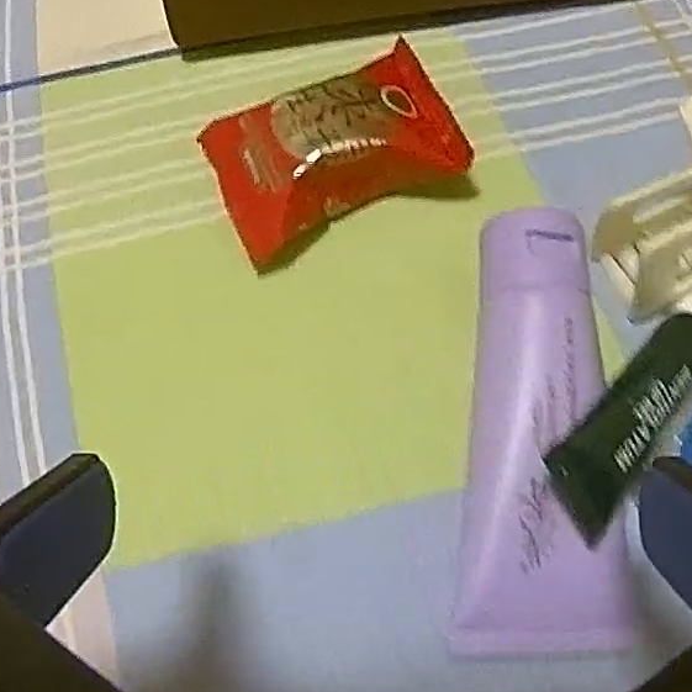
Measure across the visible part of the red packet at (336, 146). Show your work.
Actual size ≈ 7.0 cm
Edges: (223, 201), (442, 97)
Size in pixels = √((442 - 223)² + (201 - 97)²) = 242 px
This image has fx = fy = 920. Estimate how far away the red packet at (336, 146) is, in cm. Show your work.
Depth = focal length × actual size / size in pixels = 920 × 7.0 / 242 = 26.6 cm
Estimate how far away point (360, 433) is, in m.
0.231
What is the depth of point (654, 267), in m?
0.231
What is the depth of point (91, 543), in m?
0.128
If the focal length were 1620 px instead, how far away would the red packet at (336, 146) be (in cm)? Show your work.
Depth = focal length × actual size / size in pixels = 1620 × 7.0 / 242 = 46.9 cm
